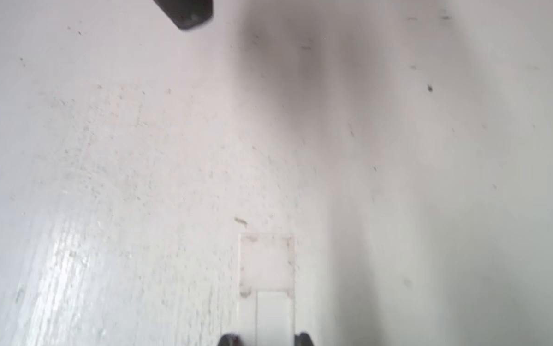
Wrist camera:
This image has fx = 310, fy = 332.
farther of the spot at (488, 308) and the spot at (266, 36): The spot at (266, 36).
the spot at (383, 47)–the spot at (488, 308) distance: 20.6 centimetres.
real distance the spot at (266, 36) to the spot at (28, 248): 22.5 centimetres.
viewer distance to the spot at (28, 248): 17.1 centimetres.
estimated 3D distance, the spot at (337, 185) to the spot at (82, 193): 16.5 centimetres.
